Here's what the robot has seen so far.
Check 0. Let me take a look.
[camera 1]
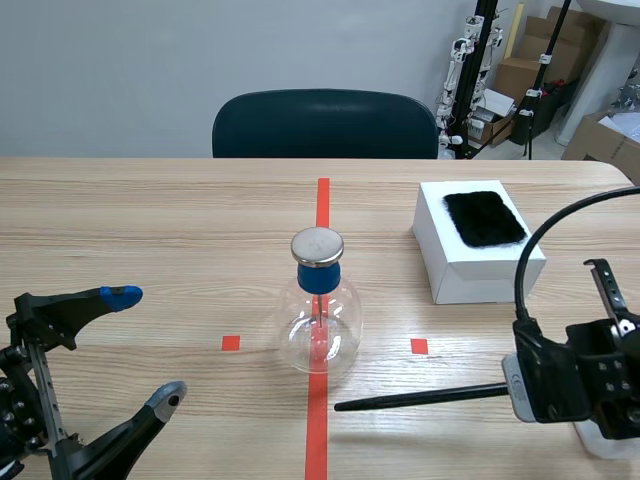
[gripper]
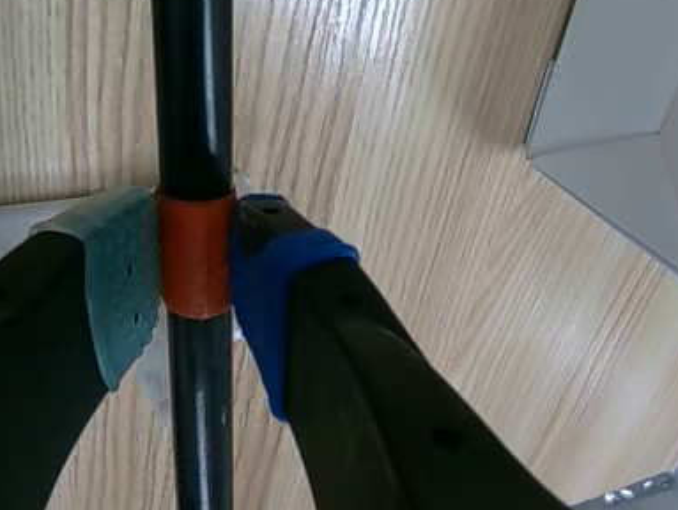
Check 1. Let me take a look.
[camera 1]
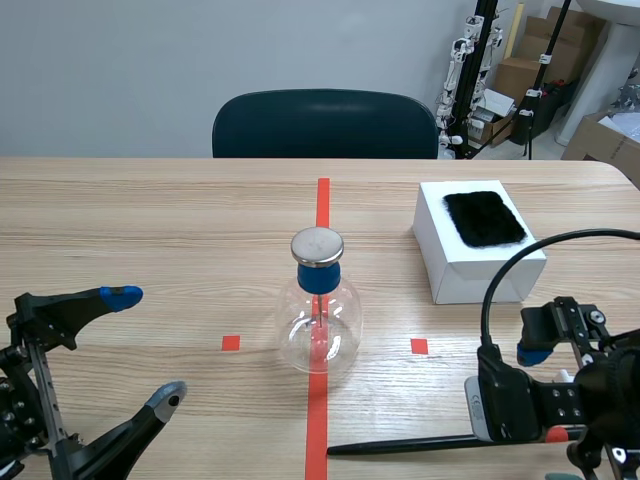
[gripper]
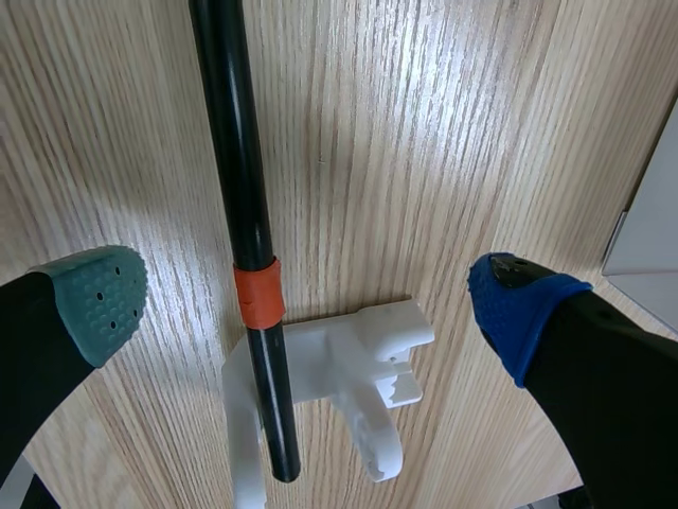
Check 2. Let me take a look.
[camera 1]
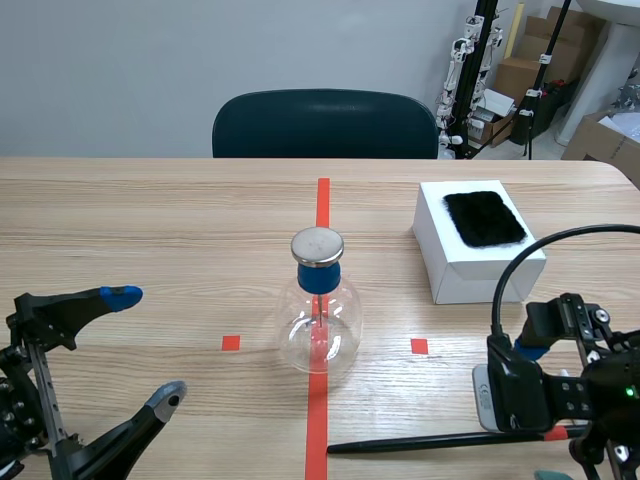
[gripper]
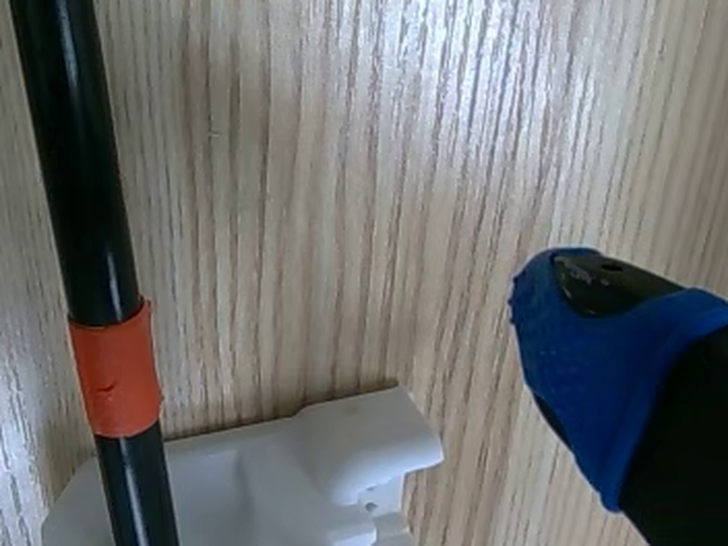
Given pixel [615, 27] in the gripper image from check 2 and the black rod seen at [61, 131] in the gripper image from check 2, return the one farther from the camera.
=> pixel [615, 27] in the gripper image from check 2
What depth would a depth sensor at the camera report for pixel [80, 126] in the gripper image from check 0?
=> about 164 mm
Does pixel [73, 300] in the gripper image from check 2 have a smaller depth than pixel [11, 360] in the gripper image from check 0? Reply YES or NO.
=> NO
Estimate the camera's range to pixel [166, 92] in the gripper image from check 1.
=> about 111 mm
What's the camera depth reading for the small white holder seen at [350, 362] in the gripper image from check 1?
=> about 163 mm
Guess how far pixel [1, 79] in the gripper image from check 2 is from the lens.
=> about 125 mm
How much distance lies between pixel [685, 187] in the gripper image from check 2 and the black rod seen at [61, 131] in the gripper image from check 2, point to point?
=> about 147 mm
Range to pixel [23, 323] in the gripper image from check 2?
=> about 149 mm
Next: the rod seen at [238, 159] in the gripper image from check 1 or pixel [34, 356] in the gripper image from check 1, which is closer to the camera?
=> pixel [34, 356] in the gripper image from check 1
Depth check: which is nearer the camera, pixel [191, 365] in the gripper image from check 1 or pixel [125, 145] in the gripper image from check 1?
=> pixel [125, 145] in the gripper image from check 1
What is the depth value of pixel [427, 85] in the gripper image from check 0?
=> about 206 mm
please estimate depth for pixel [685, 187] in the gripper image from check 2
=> about 195 mm
